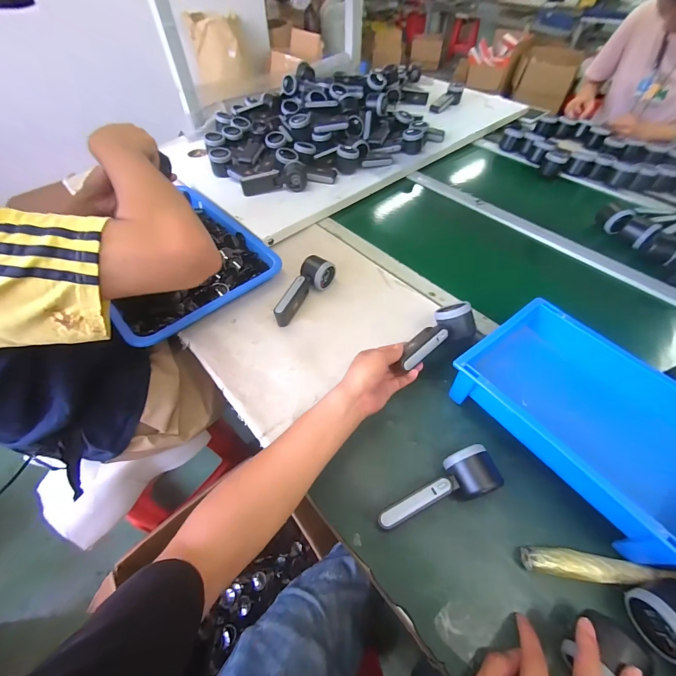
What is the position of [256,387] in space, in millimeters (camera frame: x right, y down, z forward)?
(-137, 83, 534)

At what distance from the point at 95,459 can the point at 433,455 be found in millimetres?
641

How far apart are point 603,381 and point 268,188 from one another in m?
0.793

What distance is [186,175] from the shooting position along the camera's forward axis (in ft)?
2.856

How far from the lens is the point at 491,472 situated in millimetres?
399

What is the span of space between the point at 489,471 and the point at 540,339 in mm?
250

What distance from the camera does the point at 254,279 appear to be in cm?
63.8

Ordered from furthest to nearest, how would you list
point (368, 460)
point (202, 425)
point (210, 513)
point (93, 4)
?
point (93, 4) → point (202, 425) → point (368, 460) → point (210, 513)

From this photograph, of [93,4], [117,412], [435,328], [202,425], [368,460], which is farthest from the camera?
[93,4]

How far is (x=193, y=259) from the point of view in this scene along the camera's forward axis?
1.121 ft

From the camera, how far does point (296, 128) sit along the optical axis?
898mm

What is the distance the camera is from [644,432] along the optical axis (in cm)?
44.7

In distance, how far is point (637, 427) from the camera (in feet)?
1.484

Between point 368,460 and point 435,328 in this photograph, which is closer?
point 368,460

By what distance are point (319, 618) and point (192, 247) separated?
0.589 meters

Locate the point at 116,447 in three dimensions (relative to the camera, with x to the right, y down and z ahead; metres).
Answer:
(-0.423, 0.209, 0.606)

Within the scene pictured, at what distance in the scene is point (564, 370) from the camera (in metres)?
0.507

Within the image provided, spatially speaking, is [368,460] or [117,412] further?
[117,412]

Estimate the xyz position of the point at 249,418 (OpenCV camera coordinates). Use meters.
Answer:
(-0.139, 0.125, 0.494)

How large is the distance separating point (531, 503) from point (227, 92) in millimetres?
2645

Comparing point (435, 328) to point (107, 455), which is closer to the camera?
point (435, 328)

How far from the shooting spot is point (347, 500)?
42.5 cm

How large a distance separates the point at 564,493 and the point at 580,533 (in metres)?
0.048
